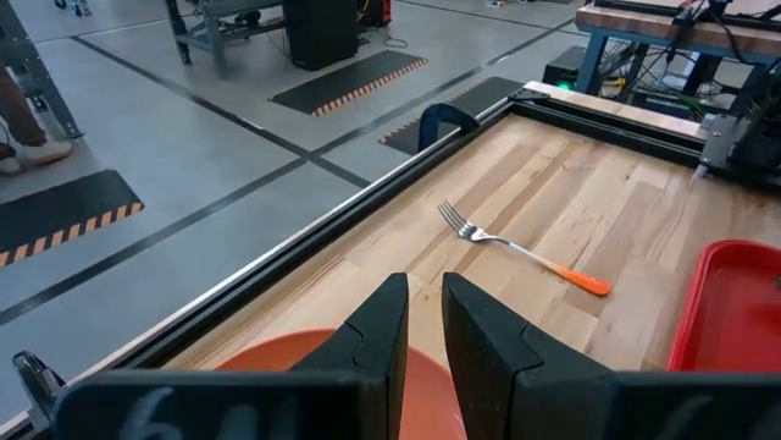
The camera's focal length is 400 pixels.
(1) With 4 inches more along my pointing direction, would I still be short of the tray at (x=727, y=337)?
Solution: yes
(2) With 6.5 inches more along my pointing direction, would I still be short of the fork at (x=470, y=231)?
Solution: yes
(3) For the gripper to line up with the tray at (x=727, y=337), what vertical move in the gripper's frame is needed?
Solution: Approximately 6.7 inches down.
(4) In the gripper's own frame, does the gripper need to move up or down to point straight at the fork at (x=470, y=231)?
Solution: The gripper should go down.
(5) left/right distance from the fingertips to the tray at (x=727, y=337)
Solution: I'd say 11.9 inches right.
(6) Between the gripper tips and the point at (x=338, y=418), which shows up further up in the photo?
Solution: In the photo, the gripper tips appear further up.
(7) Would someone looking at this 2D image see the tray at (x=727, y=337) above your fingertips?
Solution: No.
